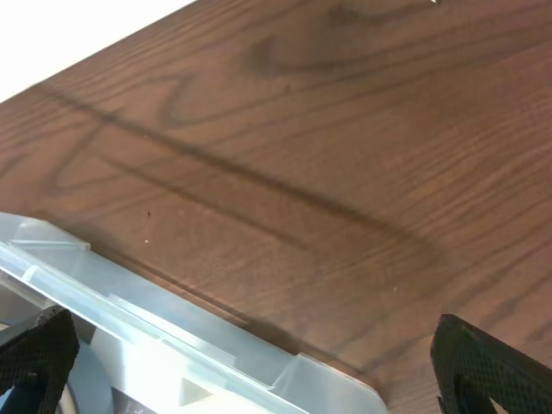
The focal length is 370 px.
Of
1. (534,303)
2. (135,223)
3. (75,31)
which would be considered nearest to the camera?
(534,303)

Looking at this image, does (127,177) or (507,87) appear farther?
(127,177)

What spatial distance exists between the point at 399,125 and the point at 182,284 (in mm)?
216

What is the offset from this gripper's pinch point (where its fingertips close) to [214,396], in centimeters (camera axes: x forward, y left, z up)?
(19.6, 4.2, -11.5)

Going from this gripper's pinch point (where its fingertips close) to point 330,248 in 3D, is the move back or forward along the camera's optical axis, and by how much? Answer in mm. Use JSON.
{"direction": "forward", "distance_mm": 199}

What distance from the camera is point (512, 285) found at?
27.0 cm

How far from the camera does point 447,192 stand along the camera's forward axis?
28.3 centimetres

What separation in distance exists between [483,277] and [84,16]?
0.417 m

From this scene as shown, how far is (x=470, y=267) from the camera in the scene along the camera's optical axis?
27.6 centimetres

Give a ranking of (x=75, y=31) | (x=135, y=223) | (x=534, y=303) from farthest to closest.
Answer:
(x=75, y=31), (x=135, y=223), (x=534, y=303)

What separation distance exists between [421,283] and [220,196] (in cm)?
16.9

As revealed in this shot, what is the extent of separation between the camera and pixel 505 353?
7.5cm

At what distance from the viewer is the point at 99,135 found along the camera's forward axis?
13.30 inches

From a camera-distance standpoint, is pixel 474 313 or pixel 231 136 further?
pixel 231 136

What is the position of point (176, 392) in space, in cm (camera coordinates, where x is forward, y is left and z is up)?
(29.8, 8.1, -15.2)

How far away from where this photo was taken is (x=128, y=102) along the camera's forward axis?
0.336 meters

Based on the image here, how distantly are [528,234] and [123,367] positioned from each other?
1.079 ft

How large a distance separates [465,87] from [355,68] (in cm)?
8.2

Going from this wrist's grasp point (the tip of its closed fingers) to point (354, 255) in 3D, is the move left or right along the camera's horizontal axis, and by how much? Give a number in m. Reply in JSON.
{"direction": "right", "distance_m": 0.067}

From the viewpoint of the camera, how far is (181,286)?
0.311 metres

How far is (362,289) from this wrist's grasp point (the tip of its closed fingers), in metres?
0.207

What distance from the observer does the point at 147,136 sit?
329 millimetres

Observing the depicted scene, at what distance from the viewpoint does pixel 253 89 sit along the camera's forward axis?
1.036 ft

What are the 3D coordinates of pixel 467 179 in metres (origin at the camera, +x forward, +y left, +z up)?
(0.281, -0.139, 0.020)

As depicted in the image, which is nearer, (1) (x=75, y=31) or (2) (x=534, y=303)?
(2) (x=534, y=303)

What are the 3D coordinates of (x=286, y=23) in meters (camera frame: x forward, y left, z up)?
(0.316, -0.009, 0.155)

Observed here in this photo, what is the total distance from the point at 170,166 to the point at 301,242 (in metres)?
0.132
